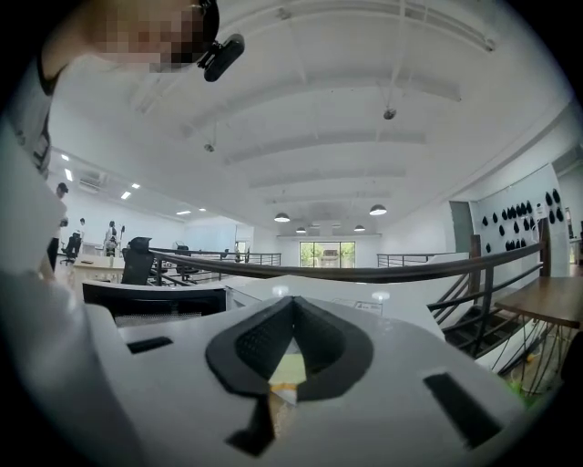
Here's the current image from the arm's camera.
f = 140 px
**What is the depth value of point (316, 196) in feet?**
17.8 feet

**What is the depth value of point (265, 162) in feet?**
12.7 feet

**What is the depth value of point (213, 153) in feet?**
10.6 feet

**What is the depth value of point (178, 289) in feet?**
0.9 feet

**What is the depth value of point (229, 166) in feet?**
12.9 feet

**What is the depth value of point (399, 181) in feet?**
13.0 feet

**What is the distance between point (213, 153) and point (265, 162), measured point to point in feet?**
5.0 feet

